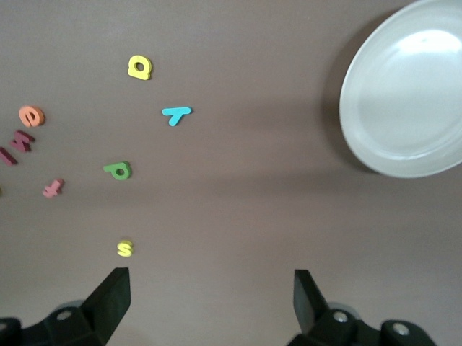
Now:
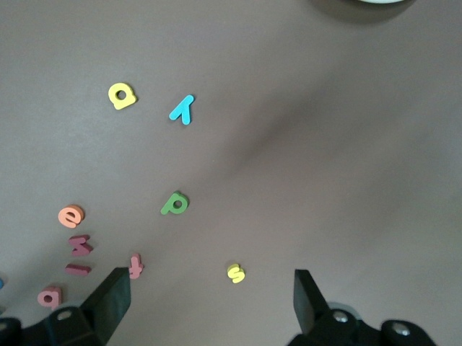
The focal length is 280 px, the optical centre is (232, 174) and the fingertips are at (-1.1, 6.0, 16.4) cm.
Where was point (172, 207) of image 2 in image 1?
[114, 170]
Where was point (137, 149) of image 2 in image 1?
[121, 112]
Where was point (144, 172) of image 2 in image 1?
[114, 131]
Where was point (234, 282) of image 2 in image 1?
[118, 254]
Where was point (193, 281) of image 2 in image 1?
[88, 230]
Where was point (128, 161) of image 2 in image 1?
[108, 114]
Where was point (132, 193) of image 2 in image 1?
[93, 137]
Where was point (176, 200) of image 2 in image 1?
[121, 168]
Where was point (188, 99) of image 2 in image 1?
[186, 110]
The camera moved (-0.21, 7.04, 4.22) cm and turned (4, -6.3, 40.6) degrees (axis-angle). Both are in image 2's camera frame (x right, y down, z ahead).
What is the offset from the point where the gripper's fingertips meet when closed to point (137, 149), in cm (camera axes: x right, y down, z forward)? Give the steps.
In image 1: (121, 112)
Lens distortion: small
With the camera's turn undone = (121, 112) rotated by (-4, 6.3, -40.6) degrees = (147, 206)
Shift in y = 206 - 149 = 57 px
Pixels from centre = 206 - 174 = 32 px
Depth = (focal length * move down - pixels from centre * move ahead) / shift = (280 * 7.04 - 32 * 4.22) / 57 = (1971.2 - 135.04) / 57 = 1836.16 / 57 = 32.2 cm
Right of the camera = (x - centre x) * depth / focal length = (137 - 232) * 32.2 / 280 = -10.9 cm
Down from the camera = (y - centre y) * depth / focal length = (149 - 174) * 32.2 / 280 = -2.9 cm
Offset = (right, down, depth) - fingertips = (-10.9, -2.9, 32.2) - (-1.1, 6.0, 16.4) = (-9.8, -8.9, 15.8) cm
Would the fingertips close on that exact spot? no
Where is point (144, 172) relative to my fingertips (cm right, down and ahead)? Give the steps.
In image 1: (114, 131)
Lens distortion: small
With the camera's turn undone = (114, 131) rotated by (-4, 6.3, -40.6) degrees = (153, 224)
Shift in y = 224 - 172 = 52 px
Pixels from centre = 224 - 174 = 50 px
Depth = (focal length * move down - pixels from centre * move ahead) / shift = (280 * 7.04 - 50 * 4.22) / 52 = (1971.2 - 211) / 52 = 1760.2 / 52 = 33.9 cm
Right of the camera = (x - centre x) * depth / focal length = (144 - 232) * 33.9 / 280 = -10.7 cm
Down from the camera = (y - centre y) * depth / focal length = (172 - 174) * 33.9 / 280 = -0.2 cm
Offset = (right, down, depth) - fingertips = (-10.7, -0.2, 33.9) - (-1.1, 6.0, 16.4) = (-9.6, -6.2, 17.5) cm
Would the fingertips close on that exact spot? no
